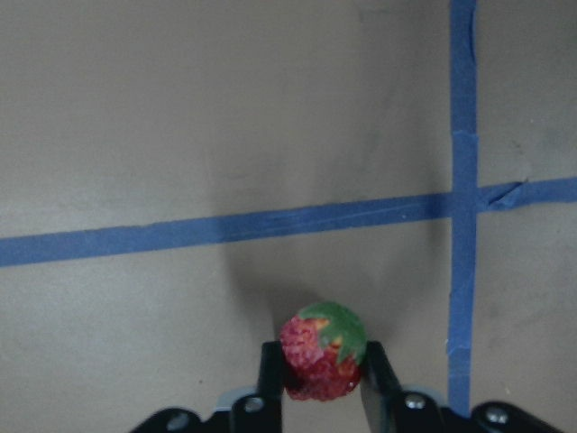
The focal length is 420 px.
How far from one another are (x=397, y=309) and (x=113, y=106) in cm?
12.8

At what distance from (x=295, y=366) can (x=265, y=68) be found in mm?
101

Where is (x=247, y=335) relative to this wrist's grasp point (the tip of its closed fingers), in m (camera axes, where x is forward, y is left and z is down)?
(0.000, 0.028, -0.013)

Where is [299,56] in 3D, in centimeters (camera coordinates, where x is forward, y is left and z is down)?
(14.1, -0.3, -5.5)

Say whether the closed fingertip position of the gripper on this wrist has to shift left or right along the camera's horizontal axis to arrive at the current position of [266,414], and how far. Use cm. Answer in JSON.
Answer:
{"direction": "left", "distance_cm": 1.8}

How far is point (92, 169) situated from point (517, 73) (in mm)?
154

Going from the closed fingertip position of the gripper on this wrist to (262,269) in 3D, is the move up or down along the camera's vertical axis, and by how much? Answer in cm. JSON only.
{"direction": "up", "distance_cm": 3.9}

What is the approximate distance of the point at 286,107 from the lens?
144 millimetres

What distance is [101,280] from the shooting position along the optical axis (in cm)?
14.9

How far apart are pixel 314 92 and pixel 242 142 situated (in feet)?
0.10

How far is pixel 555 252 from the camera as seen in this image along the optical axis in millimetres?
170

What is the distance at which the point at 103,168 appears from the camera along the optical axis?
0.14 meters

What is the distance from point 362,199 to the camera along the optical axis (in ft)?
0.51

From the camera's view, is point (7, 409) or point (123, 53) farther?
point (7, 409)

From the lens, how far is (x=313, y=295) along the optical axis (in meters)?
0.16

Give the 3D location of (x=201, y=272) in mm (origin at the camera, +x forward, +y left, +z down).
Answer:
(153, 32, 20)

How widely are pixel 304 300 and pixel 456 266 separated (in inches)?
2.44

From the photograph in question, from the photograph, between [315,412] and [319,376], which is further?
[315,412]

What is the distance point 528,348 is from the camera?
0.18m

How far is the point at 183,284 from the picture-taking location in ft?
0.50

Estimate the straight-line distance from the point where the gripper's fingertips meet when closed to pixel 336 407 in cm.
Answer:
2.5

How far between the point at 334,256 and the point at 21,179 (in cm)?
11.1

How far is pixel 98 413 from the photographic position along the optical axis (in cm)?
16.0

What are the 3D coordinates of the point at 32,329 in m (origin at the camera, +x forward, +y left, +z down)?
(0.149, 0.092, 0.040)
